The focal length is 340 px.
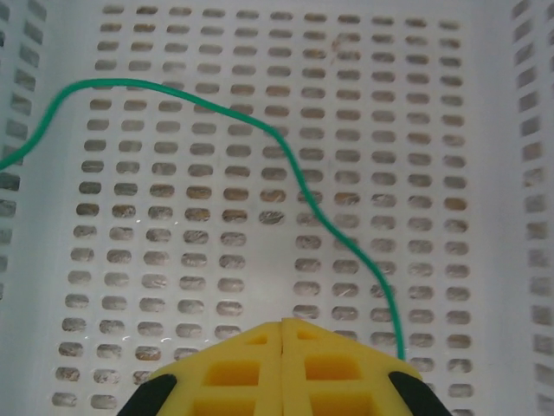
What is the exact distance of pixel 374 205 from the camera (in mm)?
143

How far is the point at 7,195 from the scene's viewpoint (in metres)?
0.12

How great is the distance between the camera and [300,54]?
15.3cm

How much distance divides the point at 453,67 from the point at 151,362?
0.597 feet

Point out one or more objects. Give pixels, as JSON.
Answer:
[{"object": "green cable", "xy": [300, 178]}]

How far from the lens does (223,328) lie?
0.14 m

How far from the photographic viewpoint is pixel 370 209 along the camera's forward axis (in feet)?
0.47

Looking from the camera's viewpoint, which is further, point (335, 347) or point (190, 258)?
point (190, 258)

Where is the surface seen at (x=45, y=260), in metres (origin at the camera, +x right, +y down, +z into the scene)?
(-0.094, 0.021, 0.136)

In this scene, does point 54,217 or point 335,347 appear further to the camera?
point 54,217

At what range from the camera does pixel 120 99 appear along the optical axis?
14.9cm

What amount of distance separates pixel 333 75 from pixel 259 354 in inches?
4.88

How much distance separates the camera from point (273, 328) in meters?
0.09

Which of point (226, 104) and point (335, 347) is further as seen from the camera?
point (226, 104)

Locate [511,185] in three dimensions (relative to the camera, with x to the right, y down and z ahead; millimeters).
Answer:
(95, -10, 136)

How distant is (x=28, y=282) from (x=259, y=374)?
0.379 ft

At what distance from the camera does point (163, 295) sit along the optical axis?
137mm

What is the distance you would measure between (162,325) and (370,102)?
0.13 metres
